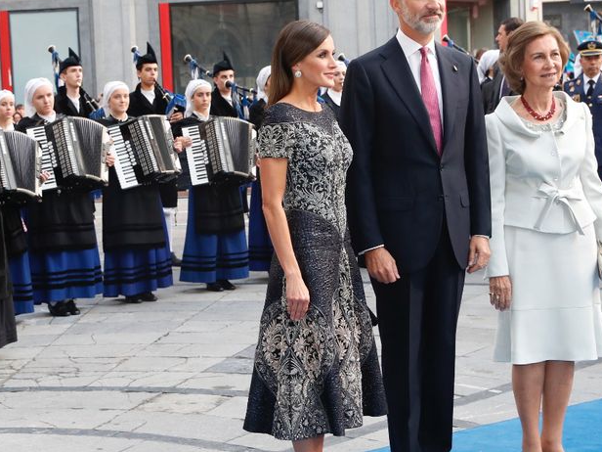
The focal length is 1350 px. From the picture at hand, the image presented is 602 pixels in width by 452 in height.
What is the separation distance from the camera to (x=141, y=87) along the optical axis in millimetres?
12659

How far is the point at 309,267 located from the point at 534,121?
1.24 m

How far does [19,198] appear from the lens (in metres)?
9.97

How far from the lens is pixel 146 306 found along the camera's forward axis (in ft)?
37.0

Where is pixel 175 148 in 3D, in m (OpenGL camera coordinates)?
(-1.07, 0.67, -11.56)

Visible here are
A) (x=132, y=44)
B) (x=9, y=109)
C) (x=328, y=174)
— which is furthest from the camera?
(x=132, y=44)

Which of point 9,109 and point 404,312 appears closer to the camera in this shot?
point 404,312

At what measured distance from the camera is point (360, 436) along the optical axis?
6.62 metres

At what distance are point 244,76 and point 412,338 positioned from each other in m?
19.6

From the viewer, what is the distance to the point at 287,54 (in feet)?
16.9

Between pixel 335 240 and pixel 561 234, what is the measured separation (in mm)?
1052

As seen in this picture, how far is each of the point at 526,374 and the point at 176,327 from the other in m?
4.82

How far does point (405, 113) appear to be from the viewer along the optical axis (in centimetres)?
524

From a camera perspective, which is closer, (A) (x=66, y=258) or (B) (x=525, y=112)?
(B) (x=525, y=112)

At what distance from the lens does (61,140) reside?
420 inches

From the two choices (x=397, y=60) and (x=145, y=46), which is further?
(x=145, y=46)

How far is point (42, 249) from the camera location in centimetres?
1108

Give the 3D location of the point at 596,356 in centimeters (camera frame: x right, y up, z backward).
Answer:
(122, -54, -566)

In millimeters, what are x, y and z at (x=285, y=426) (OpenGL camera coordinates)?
(-57, -752, -5100)

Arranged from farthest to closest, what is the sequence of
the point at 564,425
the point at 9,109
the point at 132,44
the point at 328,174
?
the point at 132,44 → the point at 9,109 → the point at 564,425 → the point at 328,174

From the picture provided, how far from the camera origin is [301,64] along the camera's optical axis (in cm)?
516

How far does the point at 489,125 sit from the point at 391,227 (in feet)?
2.44

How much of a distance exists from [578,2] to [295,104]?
6136 cm
